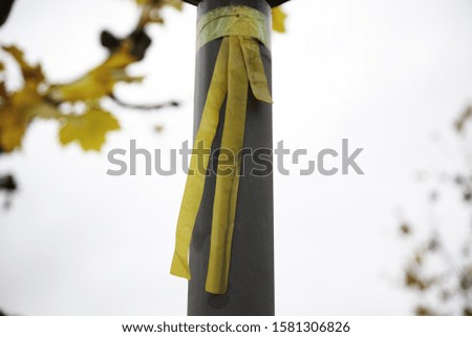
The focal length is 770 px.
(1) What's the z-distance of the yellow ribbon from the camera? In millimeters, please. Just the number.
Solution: 1036
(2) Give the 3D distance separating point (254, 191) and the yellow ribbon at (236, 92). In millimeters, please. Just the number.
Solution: 137
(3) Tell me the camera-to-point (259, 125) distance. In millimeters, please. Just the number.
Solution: 1040
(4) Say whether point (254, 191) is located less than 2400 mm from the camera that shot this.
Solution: yep
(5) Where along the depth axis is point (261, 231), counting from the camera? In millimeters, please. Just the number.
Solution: 991
